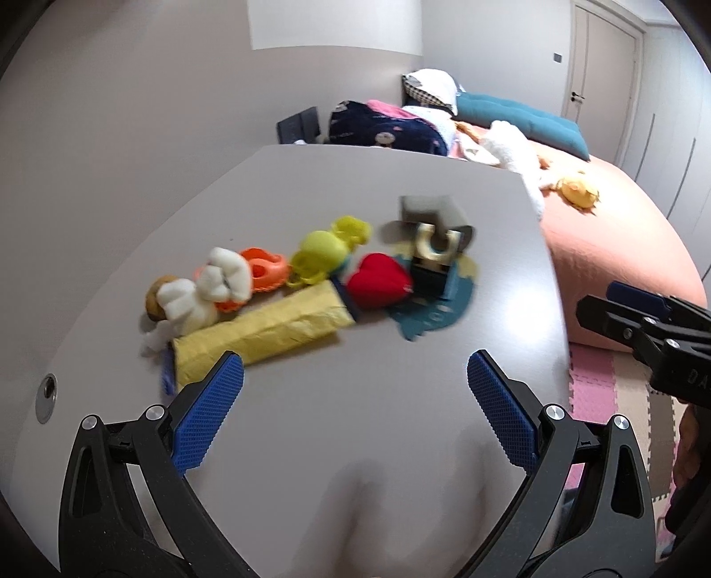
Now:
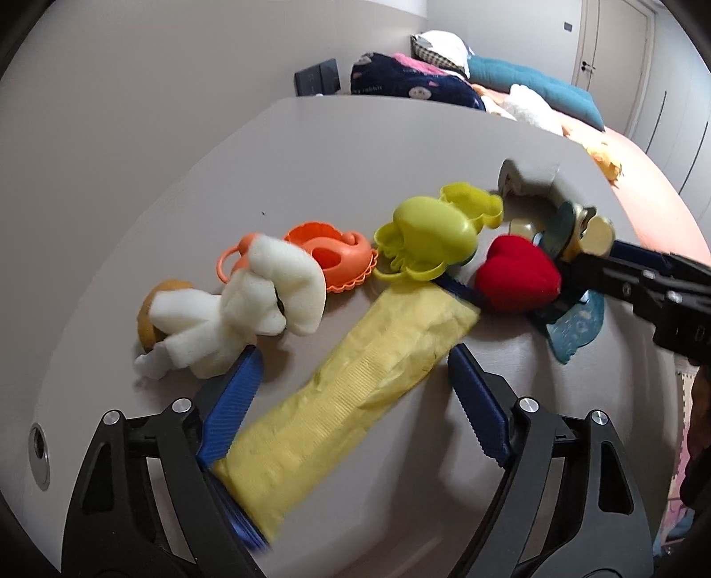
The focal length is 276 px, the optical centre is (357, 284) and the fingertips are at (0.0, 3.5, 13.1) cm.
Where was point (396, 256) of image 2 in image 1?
[302, 272]
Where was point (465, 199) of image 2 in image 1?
[350, 227]
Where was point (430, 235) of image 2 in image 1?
[314, 254]
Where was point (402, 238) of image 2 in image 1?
[304, 257]
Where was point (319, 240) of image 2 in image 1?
[256, 260]
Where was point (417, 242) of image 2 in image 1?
[310, 260]
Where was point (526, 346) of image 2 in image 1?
[379, 327]
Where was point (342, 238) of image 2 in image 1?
[270, 258]
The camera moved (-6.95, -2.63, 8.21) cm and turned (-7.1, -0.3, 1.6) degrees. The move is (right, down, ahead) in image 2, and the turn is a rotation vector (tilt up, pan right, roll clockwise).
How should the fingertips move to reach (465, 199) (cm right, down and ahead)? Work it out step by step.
Same point in image 1: (350, 227)
Lens distortion: too large to triangulate
Depth ≈ 14.4 cm
Right of the camera ≈ 6.2 cm
Down from the camera ≈ -4.9 cm
Offset = (right, down, depth) - fingertips = (6.2, -4.9, 14.4) - (0.0, 3.5, 13.1) = (6.2, -8.4, 1.3) cm
Is that point where the fingertips would close? no
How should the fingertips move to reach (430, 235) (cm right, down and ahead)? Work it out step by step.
Same point in image 1: (314, 254)
Lens distortion: small
Corrected for the turn = (314, 254) rotated by (7.1, 0.3, -1.6) degrees = (313, 220)
Shift in x = 313 - 430 = -117 px
Pixels from centre = 313 - 357 = -44 px
Depth = (focal length * move right - pixels from centre * move ahead) / shift = (276 * (-6.95) - (-44) * 8.21) / (-117) = (-1918.2 - (-361.24)) / (-117) = -1556.96 / (-117) = 13.3 cm
Right of the camera ≈ 3.7 cm
Down from the camera ≈ -2.4 cm
Offset = (right, down, depth) - fingertips = (3.7, -2.4, 13.3) - (0.0, 3.5, 13.1) = (3.7, -5.9, 0.2) cm
Is that point where the fingertips would close? no
